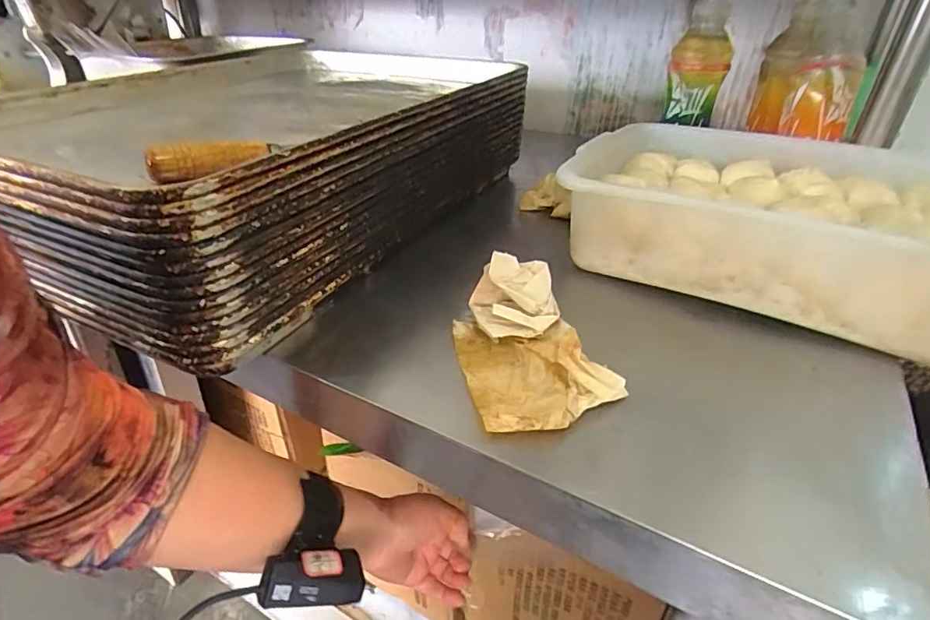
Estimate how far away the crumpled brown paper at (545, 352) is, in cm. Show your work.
Opposite edges: (492, 252), (578, 417)
Real size ~ 13.7 cm
Size in pixels = sqrt((578 - 492)**2 + (417 - 252)**2) = 186 px
Focal length ~ 530 px
Distance from the camera = focal length * real size / size in pixels = 530 * 13.7 / 186 = 39.0 cm
